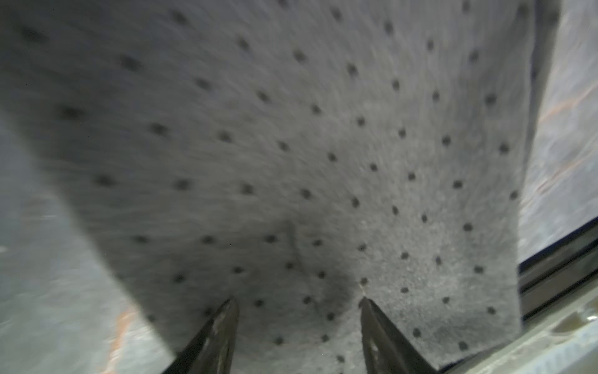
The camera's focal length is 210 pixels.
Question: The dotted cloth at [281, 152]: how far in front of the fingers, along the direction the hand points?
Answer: 3.2cm

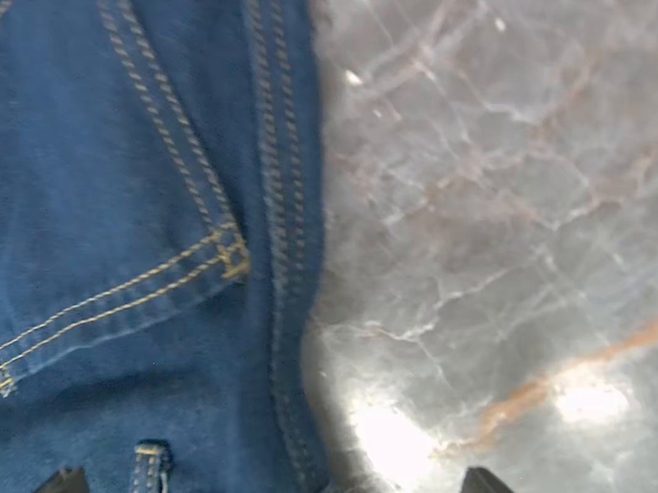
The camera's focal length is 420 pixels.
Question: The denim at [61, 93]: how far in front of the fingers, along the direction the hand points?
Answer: 7.4cm

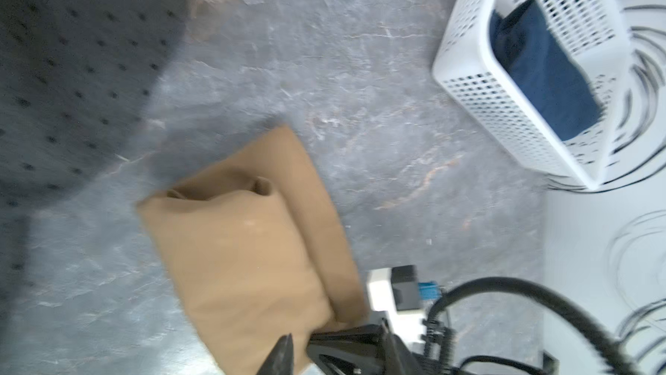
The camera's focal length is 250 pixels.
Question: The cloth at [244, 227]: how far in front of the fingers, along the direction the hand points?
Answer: 11.6cm

